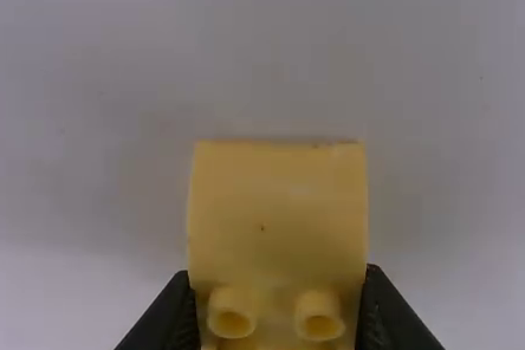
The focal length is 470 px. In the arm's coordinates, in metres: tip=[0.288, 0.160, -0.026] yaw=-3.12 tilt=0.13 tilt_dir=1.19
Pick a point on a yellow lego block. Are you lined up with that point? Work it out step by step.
Yellow lego block: at (277, 214)
Where the gripper would land: (278, 252)
Gap right in the picture ≈ 0.000 m
Gap up in the picture ≈ 0.021 m
Picture right, in the arm's axes = (cos(yaw), sin(yaw)) = (cos(-3.12), sin(-3.12)) = (-1.000, -0.022)
Picture up, in the arm's axes = (-sin(yaw), cos(yaw)) = (0.022, -1.000)
Move = gap right × picture right + gap up × picture up = 0.000 × (-1.000, -0.022) + 0.021 × (0.022, -1.000) = (0.000, -0.021) m
Goal = tip + move = (0.288, 0.160) + (0.000, -0.021) = (0.288, 0.139) m
Distance to move = √(0.000² + (-0.021)²) = 0.021 m
Lined up (within 0.02 m)? 0.021 ≥ 0.02, so no
